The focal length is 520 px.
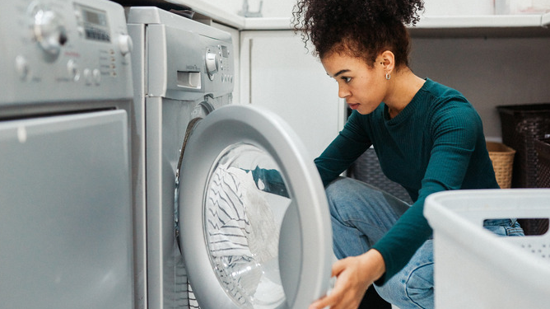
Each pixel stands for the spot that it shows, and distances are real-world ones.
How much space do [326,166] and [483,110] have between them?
5.21 ft

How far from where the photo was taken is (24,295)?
0.65 meters

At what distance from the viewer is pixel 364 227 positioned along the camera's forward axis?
136cm

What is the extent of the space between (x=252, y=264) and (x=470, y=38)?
6.59 ft

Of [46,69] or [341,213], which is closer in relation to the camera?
[46,69]

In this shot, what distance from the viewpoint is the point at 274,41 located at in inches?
79.9

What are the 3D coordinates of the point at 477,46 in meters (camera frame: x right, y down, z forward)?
(1.04, -0.55, 2.66)

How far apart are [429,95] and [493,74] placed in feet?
5.49

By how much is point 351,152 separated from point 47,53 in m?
0.92

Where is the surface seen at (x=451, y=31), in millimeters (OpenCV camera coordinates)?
(770, -535, 2259)

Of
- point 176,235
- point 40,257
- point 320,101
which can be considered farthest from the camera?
point 320,101

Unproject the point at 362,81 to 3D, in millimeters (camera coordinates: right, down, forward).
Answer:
(203, -170, 1201)

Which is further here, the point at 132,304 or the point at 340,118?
the point at 340,118

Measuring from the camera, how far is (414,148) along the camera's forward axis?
1262 mm

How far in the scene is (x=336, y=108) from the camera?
203 centimetres

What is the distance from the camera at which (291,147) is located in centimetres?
82

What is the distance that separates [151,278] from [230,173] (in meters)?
0.28

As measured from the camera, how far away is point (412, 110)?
1.24m

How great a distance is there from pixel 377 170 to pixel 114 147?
152 cm

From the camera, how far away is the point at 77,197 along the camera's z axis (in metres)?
0.75

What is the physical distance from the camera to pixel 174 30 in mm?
1010

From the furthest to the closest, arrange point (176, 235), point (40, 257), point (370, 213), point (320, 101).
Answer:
point (320, 101), point (370, 213), point (176, 235), point (40, 257)

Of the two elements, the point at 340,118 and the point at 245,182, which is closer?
the point at 245,182
